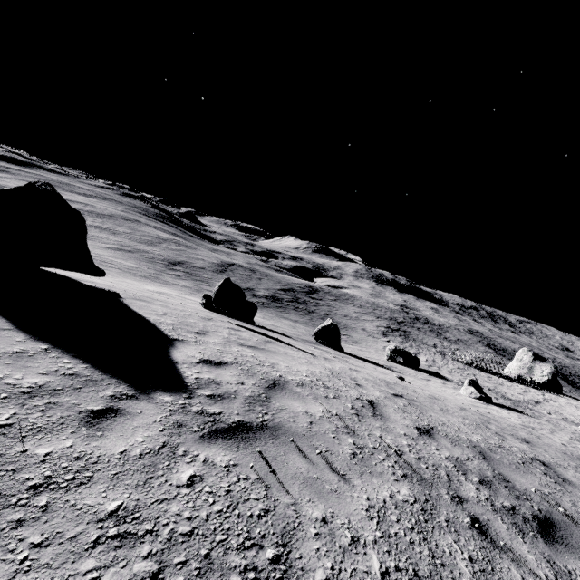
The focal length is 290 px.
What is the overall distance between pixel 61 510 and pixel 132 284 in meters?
20.4

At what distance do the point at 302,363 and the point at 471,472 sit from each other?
157 inches

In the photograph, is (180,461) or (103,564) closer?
(103,564)

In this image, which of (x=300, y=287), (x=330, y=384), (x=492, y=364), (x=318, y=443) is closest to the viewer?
(x=318, y=443)

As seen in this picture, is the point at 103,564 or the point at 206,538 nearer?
the point at 103,564

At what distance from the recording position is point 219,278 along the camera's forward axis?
44812 mm

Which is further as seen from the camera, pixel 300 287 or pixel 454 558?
pixel 300 287

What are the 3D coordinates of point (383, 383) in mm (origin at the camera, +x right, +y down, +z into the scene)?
(2911, 2911, 9000)

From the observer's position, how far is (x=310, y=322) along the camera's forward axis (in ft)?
130

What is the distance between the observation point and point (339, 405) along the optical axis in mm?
5105

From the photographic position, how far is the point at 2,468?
189 cm

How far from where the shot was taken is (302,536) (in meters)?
2.21

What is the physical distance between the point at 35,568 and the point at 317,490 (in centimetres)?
209

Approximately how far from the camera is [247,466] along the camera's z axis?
2.73m

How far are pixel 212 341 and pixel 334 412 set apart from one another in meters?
3.20

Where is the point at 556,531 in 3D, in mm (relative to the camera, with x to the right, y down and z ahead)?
(3413, 3089, 3709)

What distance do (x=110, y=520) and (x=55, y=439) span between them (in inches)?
35.1

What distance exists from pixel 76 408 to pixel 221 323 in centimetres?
661

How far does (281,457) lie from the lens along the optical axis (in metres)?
3.06

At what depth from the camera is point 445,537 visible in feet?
9.20

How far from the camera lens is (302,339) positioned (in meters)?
20.3

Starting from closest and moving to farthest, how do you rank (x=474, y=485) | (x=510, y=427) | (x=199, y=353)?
(x=474, y=485) → (x=199, y=353) → (x=510, y=427)

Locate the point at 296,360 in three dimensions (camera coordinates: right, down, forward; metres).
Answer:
(0.18, 1.86, 7.68)
